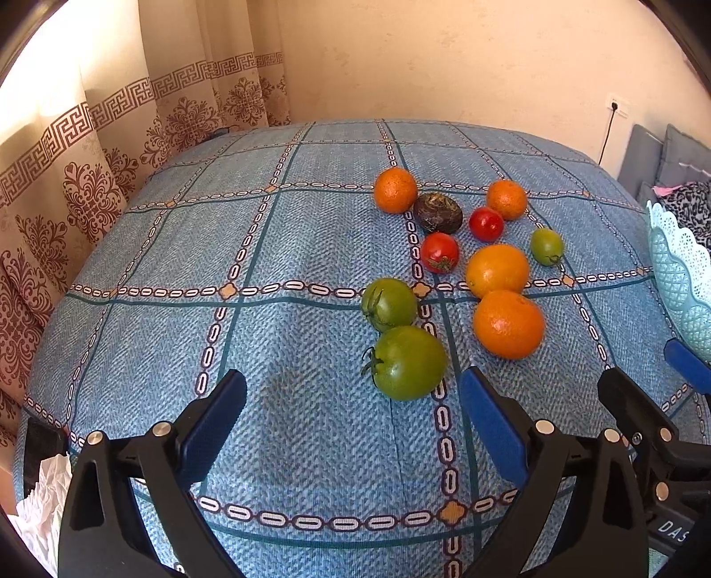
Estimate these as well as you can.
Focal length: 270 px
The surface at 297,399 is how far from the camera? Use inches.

5.0

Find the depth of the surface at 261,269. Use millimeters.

182

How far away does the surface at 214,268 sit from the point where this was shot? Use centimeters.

18.5

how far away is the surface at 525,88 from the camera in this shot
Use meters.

0.708

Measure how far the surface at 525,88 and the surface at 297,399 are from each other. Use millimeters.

1295

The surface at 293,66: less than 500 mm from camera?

no

